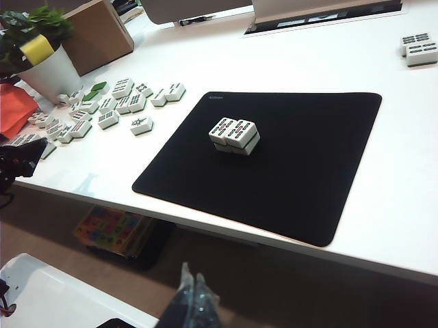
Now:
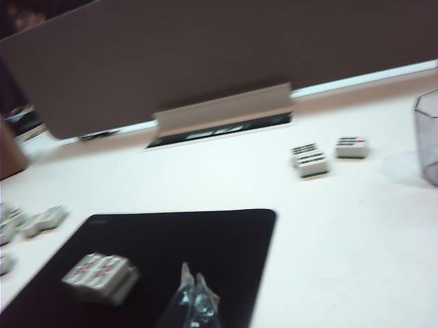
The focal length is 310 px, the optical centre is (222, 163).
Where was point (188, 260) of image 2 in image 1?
[300, 128]
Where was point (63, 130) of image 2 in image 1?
[162, 14]
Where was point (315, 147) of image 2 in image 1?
[426, 38]
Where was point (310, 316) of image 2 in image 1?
[406, 169]
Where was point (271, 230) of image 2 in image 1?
[376, 110]
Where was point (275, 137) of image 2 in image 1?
[383, 25]
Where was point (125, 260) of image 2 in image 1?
[253, 123]
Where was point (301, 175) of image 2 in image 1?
[409, 64]
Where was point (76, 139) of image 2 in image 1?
[173, 24]
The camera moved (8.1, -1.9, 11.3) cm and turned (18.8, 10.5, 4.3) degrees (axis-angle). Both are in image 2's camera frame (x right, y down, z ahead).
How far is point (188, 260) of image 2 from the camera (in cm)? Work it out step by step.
Same point in image 1: (300, 128)
Lens distortion: small
Corrected for the turn = (300, 128) rotated by (-18.8, -10.5, -4.3) degrees = (243, 227)
Shift in x = 243 - 188 = 55 px
Pixels from centre = 243 - 222 = 21 px
Depth = (focal length · move right - pixels from centre · move ahead) / shift = (310 · 8.1 - 21 · 11.3) / 55 = (2511 - 237.3) / 55 = 2273.7 / 55 = 41.3 cm
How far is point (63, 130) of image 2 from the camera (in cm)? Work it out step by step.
Same point in image 1: (162, 14)
Lens distortion: small
Corrected for the turn = (162, 14) rotated by (-18.8, -10.5, -4.3) degrees = (101, 128)
Shift in x = 101 - 63 = 38 px
Pixels from centre = 101 - 222 = -121 px
Depth = (focal length · move right - pixels from centre · move ahead) / shift = (310 · 8.1 - (-121) · 11.3) / 38 = (2511 - (-1367.3)) / 38 = 3878.3 / 38 = 102.1 cm
